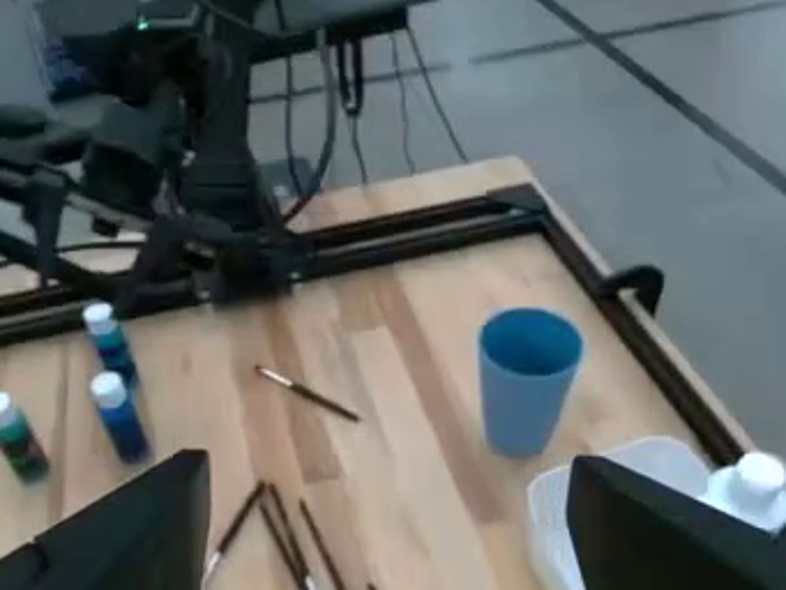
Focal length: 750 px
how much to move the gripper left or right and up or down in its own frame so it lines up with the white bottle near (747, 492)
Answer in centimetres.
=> 25.4 cm to the right; 18.5 cm down.
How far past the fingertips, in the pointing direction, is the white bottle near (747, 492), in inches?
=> 12.2 in.
